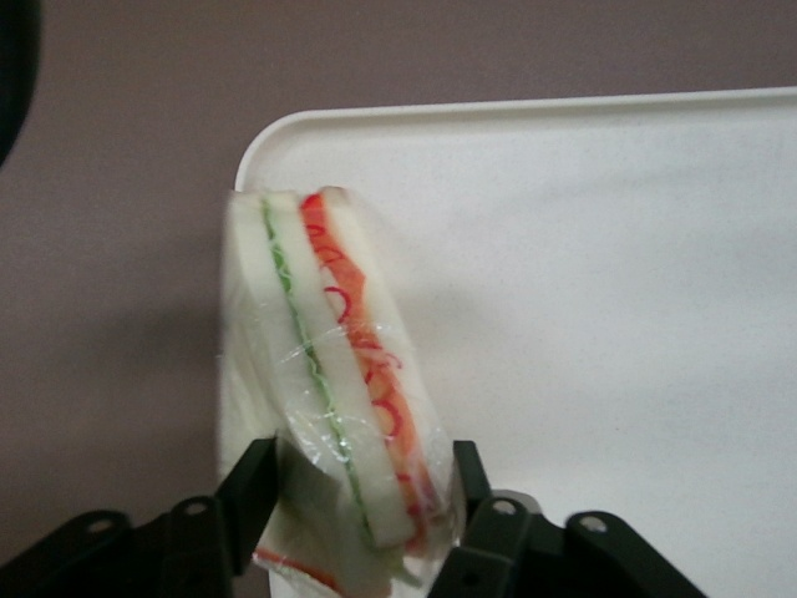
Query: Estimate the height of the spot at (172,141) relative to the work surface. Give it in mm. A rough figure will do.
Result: 0 mm
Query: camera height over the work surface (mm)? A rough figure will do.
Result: 215 mm
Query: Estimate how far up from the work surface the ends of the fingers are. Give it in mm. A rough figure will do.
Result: 59 mm
